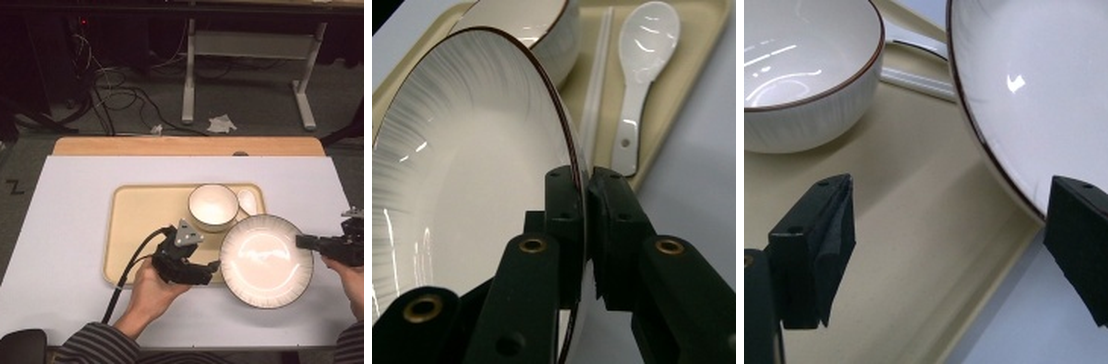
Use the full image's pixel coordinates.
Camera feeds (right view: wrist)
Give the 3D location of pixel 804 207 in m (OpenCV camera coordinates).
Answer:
(-0.028, 0.006, 0.076)

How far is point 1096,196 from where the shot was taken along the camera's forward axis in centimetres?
8.3

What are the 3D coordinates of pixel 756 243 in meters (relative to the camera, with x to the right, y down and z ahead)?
(-0.110, 0.040, 0.211)

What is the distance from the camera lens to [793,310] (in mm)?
68

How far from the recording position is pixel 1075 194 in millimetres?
85

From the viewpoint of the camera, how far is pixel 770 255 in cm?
6.5

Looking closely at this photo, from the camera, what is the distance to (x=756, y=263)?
0.200ft

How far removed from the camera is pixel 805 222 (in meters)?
0.069

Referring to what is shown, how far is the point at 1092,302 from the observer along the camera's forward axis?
0.257ft

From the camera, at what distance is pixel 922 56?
31.1cm

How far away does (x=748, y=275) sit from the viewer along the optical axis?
5.8cm

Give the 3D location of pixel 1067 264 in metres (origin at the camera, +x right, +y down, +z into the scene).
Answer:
(0.038, 0.022, 0.088)
